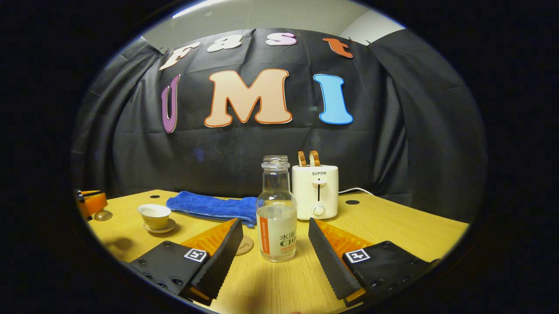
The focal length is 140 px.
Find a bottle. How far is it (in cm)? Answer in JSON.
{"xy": [276, 204], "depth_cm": 19.3}
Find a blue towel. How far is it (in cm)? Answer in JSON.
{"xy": [202, 206], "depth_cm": 36.3}
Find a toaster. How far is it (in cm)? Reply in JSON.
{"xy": [313, 179], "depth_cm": 36.2}
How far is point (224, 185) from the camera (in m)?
0.604
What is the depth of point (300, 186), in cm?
37.4
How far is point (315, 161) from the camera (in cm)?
46.2
